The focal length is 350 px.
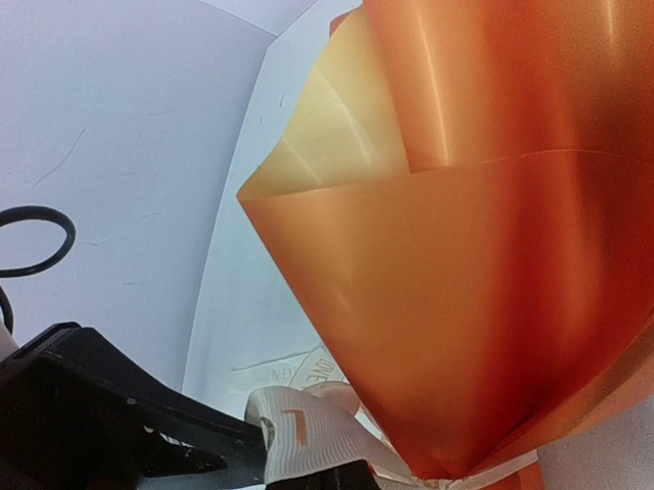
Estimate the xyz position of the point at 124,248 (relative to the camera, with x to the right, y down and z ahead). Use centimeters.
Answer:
(-30.0, 0.4, 48.5)

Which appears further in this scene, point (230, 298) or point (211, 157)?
point (211, 157)

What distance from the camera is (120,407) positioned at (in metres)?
0.081

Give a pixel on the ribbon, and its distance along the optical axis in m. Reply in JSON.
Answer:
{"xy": [307, 434], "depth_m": 0.078}

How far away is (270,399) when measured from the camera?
91 mm

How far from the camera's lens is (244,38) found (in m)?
0.585

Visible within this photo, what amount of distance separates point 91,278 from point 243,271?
267 mm

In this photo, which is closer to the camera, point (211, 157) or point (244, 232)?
point (244, 232)

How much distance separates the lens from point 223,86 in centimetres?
57.0

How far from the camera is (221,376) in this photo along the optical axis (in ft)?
1.262

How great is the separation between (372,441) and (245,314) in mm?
302

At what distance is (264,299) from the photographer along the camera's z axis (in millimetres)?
336

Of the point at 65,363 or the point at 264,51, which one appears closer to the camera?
the point at 65,363

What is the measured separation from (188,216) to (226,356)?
0.259 metres

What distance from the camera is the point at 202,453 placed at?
9.2 centimetres

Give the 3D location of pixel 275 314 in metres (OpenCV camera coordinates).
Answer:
(-0.039, 0.062, 0.309)

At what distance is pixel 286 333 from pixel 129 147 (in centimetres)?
40.8

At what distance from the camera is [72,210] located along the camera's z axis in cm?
44.0
